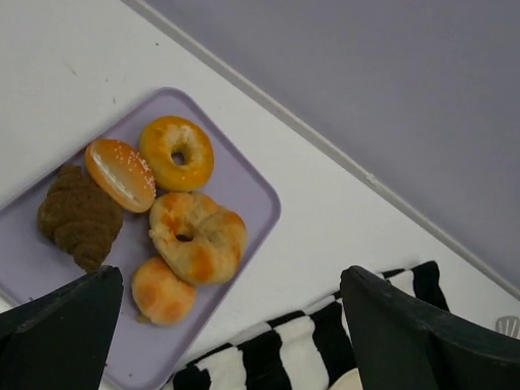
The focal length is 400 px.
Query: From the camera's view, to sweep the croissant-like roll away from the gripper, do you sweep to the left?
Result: yes
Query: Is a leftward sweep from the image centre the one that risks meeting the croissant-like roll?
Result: yes
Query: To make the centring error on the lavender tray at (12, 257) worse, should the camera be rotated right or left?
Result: right
